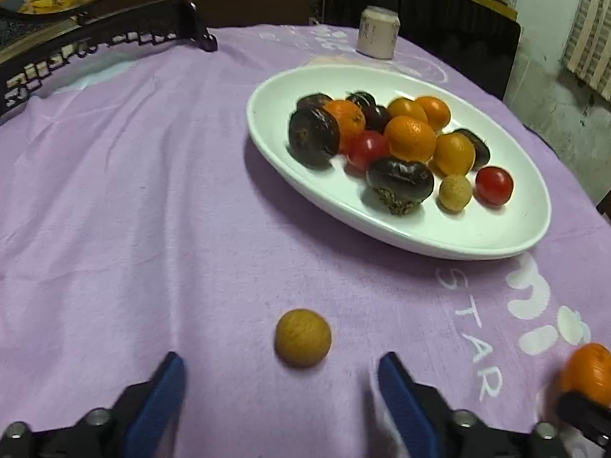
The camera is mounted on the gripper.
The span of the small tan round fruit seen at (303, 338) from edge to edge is 2.5 cm.
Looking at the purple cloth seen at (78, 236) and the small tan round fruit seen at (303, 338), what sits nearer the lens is the small tan round fruit.
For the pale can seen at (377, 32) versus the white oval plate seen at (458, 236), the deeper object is the pale can.
